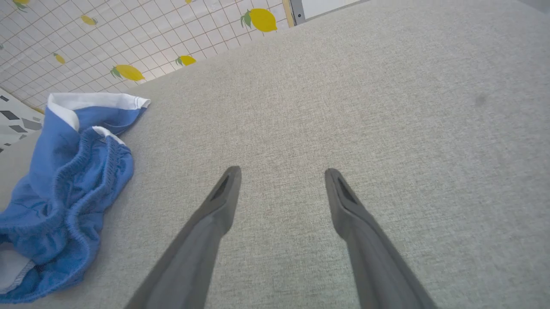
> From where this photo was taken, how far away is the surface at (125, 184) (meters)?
0.216 m
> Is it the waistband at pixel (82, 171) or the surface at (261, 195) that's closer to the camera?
The surface at (261, 195)
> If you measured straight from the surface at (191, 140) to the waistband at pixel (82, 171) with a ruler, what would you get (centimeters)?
10.5 cm
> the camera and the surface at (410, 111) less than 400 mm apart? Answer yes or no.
Yes
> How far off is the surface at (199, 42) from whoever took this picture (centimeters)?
78.1 cm
